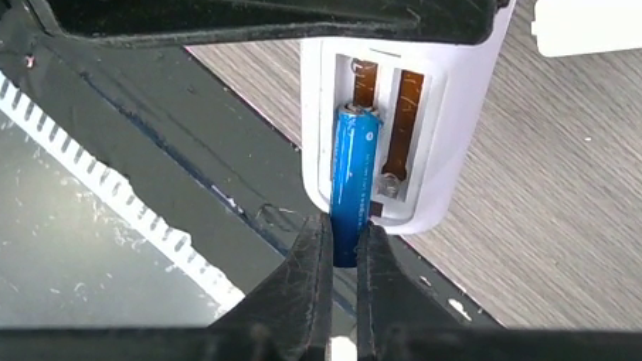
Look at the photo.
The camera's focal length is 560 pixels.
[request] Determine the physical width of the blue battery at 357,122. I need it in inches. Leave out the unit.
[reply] 0.4
